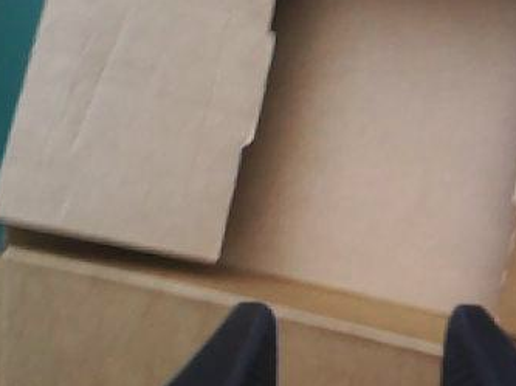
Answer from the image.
Query: Left or right: where is the box @ 408,182 relative to the jaws?
Result: right
Query: How deep is the box @ 408,182 relative to the fingertips, in the gripper's pointing direction (centimeters)? Just the number.
Result: 26.7
